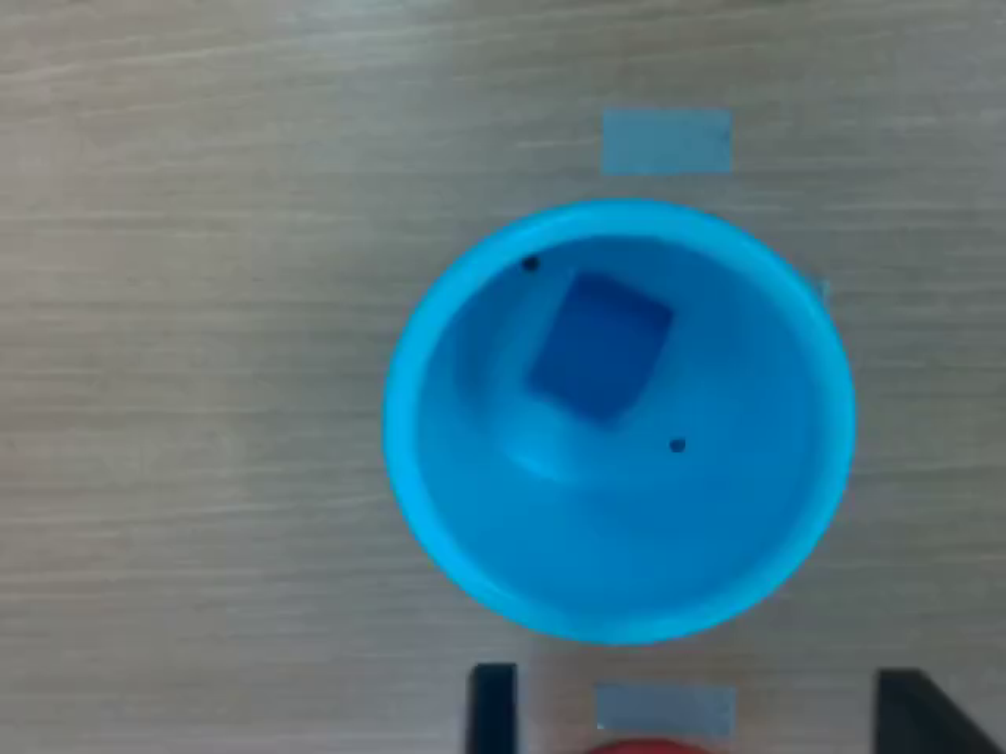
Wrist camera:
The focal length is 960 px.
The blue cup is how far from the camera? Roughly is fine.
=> 271 millimetres
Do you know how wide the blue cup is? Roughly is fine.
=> 99 millimetres
